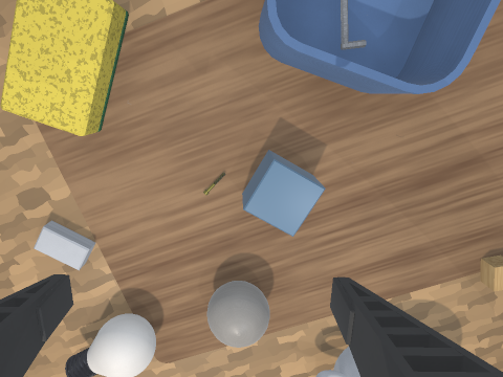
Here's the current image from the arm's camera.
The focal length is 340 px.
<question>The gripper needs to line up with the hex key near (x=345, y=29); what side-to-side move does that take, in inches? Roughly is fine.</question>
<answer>Close to 4 inches right.</answer>
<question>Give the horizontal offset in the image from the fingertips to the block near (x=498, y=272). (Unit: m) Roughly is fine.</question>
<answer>0.25 metres right, approximately.</answer>
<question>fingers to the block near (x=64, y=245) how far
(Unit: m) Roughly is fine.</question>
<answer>That's about 0.24 metres.</answer>
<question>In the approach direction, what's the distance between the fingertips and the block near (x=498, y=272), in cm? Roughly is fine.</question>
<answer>About 17 centimetres.</answer>
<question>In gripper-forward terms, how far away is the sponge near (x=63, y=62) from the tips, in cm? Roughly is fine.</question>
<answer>Close to 16 centimetres.</answer>
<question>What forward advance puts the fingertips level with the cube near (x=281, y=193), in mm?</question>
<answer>Close to 149 millimetres.</answer>
